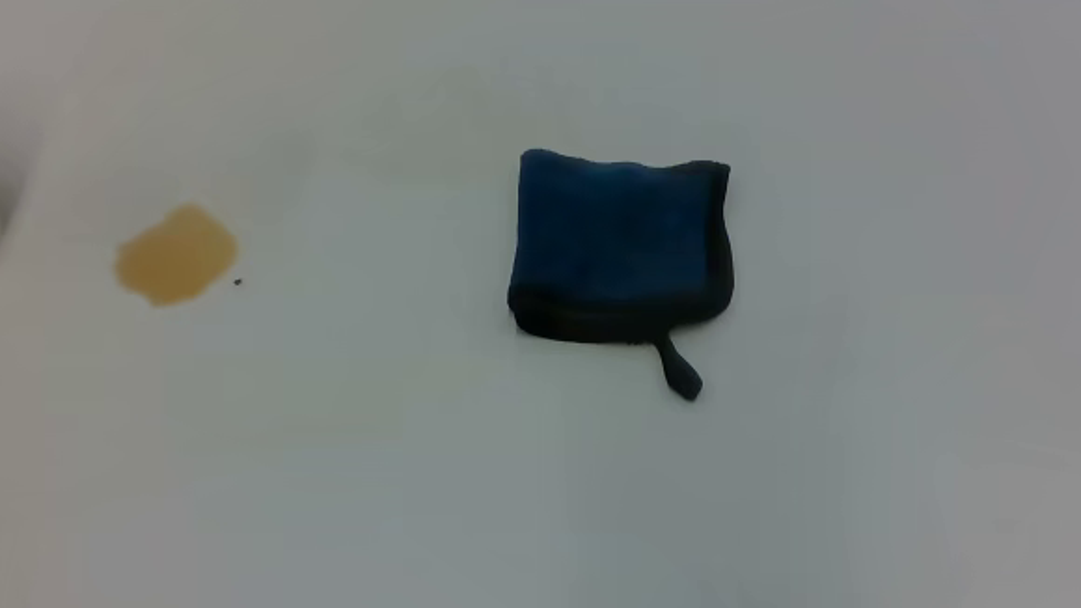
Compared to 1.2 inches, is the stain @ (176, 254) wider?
yes
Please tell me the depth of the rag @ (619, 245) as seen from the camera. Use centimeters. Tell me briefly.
The camera sees the rag @ (619, 245) at a depth of 58.2 centimeters.
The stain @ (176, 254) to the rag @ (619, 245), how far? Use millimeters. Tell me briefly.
The estimated distance from the rag @ (619, 245) to the stain @ (176, 254) is 235 millimeters.
